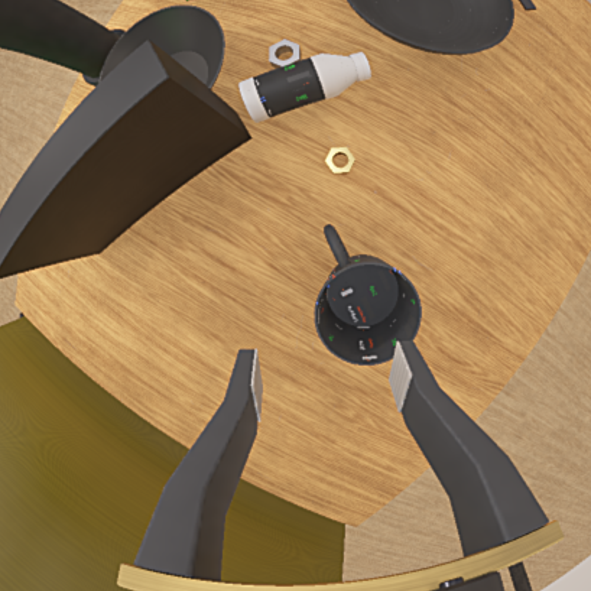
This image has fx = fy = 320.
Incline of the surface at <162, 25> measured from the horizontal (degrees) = 56
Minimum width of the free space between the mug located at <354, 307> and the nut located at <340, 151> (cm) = 5.7
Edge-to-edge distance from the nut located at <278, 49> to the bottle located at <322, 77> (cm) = 0.7
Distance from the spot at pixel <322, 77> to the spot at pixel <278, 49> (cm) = 8.1
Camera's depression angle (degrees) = 73
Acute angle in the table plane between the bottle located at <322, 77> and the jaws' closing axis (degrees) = 16
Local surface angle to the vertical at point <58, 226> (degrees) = 0
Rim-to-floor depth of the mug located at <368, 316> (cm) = 8.2
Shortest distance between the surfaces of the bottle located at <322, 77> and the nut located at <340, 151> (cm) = 5.1
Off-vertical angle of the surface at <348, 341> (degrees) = 3
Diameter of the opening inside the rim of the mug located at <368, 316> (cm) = 8.6
